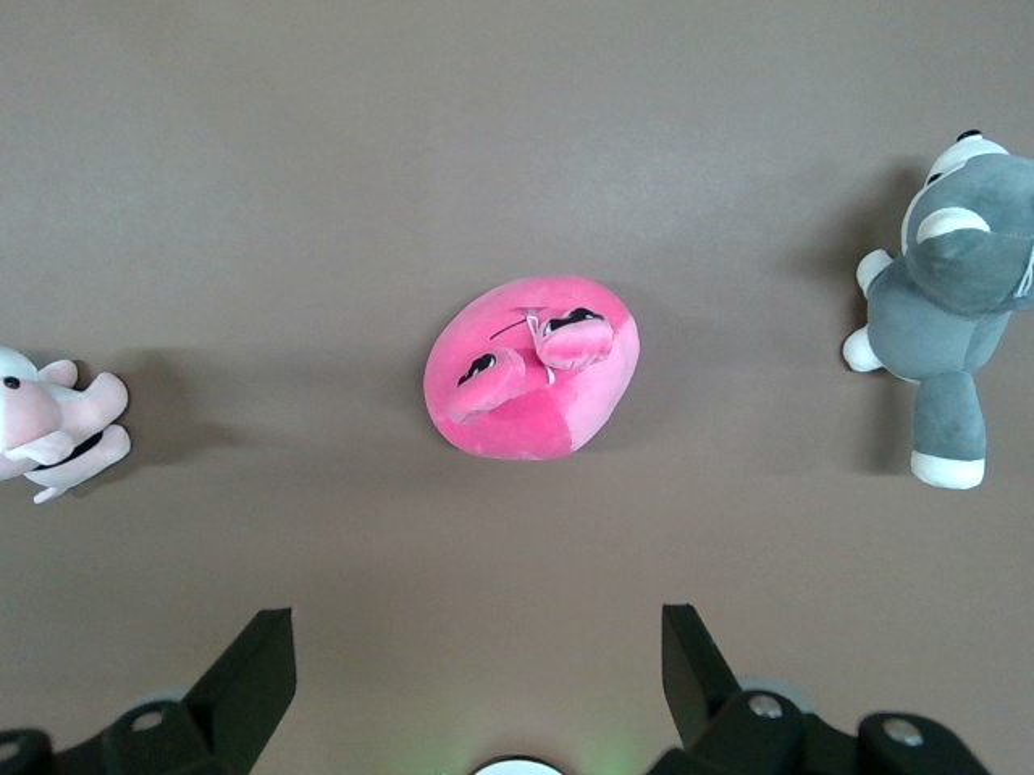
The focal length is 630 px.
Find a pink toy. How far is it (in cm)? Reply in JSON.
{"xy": [530, 385], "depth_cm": 45.5}
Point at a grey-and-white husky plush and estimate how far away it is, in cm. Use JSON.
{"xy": [945, 307], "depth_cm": 48.2}
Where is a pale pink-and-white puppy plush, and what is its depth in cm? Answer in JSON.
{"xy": [57, 430], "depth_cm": 53.4}
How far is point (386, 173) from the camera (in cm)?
57.9
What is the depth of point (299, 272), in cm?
60.0
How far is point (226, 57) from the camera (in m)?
0.564
